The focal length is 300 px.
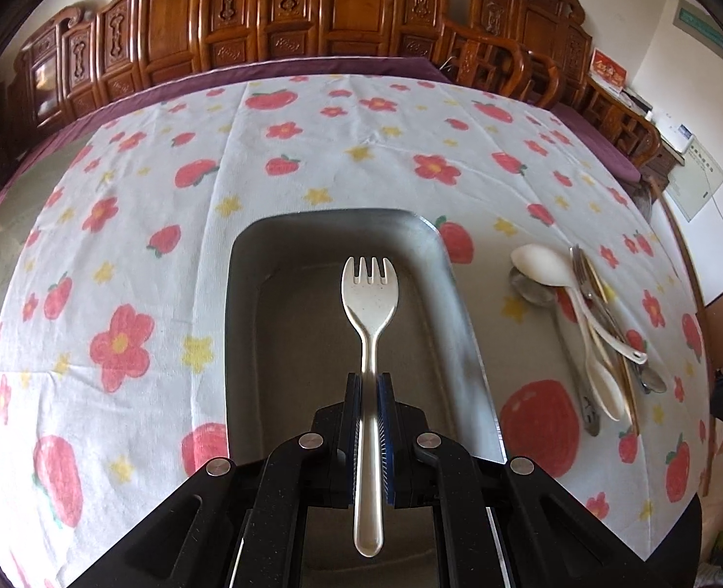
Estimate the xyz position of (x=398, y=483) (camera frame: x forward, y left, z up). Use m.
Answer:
(0.063, -0.009, -0.047)

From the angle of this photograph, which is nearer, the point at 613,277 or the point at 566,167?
the point at 613,277

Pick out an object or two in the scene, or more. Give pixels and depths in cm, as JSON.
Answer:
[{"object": "table", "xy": [297, 161], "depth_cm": 28.5}, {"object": "pale spork", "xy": [368, 308], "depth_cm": 12.5}, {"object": "open steel tin", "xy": [462, 317], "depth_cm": 15.0}]

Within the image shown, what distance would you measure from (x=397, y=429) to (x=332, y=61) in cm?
108.2

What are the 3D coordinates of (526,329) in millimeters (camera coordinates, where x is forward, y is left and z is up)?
(210, -131, -27)

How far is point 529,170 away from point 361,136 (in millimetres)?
227

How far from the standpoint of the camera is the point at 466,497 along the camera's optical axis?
5.4 centimetres

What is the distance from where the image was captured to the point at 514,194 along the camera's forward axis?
0.982ft

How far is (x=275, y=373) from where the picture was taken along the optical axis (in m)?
0.175

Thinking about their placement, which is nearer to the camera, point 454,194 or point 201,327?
point 201,327

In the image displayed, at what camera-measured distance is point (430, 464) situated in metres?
0.070

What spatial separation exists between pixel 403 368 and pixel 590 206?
37.4 cm

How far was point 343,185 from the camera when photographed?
27.0 centimetres

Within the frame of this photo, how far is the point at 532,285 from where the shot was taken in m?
0.230

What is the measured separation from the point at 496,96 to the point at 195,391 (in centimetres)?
71.6

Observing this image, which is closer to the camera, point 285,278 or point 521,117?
point 285,278

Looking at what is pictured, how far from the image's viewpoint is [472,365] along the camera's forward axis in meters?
0.141

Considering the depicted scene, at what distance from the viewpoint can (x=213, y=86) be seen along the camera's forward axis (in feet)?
2.160
